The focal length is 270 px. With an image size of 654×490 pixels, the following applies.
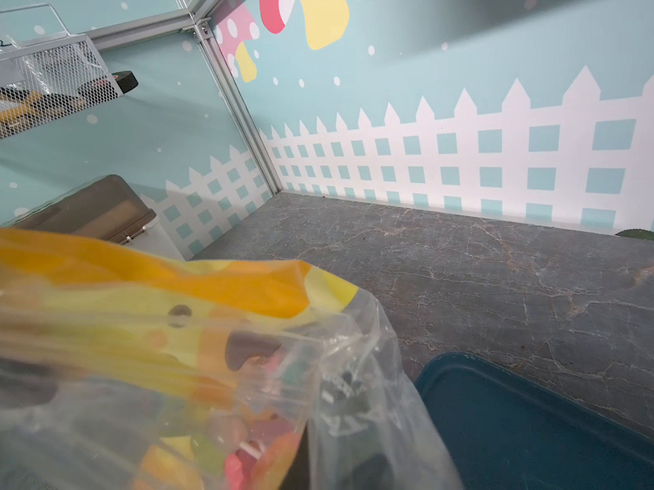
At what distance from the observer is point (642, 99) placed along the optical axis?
257mm

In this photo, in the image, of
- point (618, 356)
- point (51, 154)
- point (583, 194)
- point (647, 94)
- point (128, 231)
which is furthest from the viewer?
point (51, 154)

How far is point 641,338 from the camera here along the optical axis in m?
0.216

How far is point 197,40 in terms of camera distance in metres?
0.647

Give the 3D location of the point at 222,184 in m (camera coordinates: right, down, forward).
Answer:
(-0.284, -0.155, 0.756)

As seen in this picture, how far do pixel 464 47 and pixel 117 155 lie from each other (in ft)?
2.224

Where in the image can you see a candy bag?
(206, 279)

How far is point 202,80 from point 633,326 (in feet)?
2.781

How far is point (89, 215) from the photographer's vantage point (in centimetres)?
44.1

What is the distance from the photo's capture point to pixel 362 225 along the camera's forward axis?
19.39 inches

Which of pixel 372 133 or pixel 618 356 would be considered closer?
pixel 618 356

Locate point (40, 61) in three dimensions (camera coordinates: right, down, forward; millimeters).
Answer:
(-420, -252, 411)

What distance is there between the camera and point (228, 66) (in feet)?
2.228

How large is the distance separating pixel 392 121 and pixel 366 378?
39.3 cm

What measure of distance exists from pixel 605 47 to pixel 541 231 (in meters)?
0.185

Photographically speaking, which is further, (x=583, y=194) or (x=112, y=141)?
(x=112, y=141)

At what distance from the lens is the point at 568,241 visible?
0.311 meters

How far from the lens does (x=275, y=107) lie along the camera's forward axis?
2.122ft
